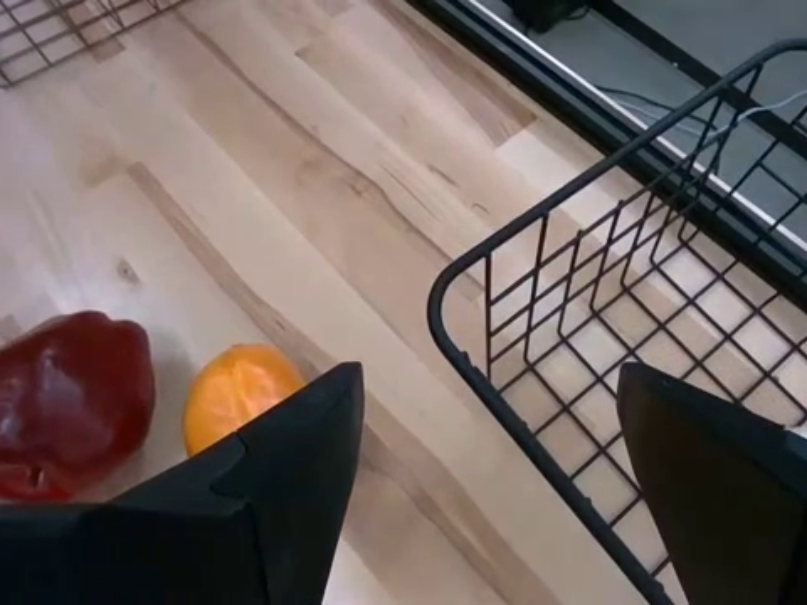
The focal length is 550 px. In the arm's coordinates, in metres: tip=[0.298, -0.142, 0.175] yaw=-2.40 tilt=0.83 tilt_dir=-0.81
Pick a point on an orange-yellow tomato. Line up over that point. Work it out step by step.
Orange-yellow tomato: pixel (247, 378)
Going straight down, the gripper lands at: (479, 500)
Offset right in the image ≈ -0.100 m
Offset up in the image ≈ 0.042 m
Image right, in the arm's axes = (cos(yaw), sin(yaw)) = (cos(-2.40), sin(-2.40)) = (-0.737, -0.675)
Image up, in the arm's axes = (-sin(yaw), cos(yaw)) = (0.675, -0.737)
Move = offset right * image right + offset up * image up = -0.100 * (-0.737, -0.675) + 0.042 * (0.675, -0.737) = (0.102, 0.037) m
New position = tip + move = (0.298, -0.142) + (0.102, 0.037) = (0.400, -0.105) m
Length of the move = sqrt(0.102^2 + 0.037^2) = 0.109 m
Lined up already (within 0.02 m)? 0.109 >= 0.02, so no
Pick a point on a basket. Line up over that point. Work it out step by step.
Basket: pixel (748, 269)
Going straight down, the gripper lands at: (479, 500)
Offset right in the image ≈ 0.163 m
Offset up in the image ≈ 0.130 m
Image right, in the arm's axes = (cos(yaw), sin(yaw)) = (cos(-2.40), sin(-2.40)) = (-0.737, -0.675)
Image up, in the arm's axes = (-sin(yaw), cos(yaw)) = (0.675, -0.737)
Move = offset right * image right + offset up * image up = 0.163 * (-0.737, -0.675) + 0.130 * (0.675, -0.737) = (-0.032, -0.206) m
New position = tip + move = (0.298, -0.142) + (-0.032, -0.206) = (0.266, -0.348) m
Length of the move = sqrt((-0.032)^2 + (-0.206)^2) = 0.208 m
Lined up already (within 0.02 m)? 0.208 >= 0.02, so no
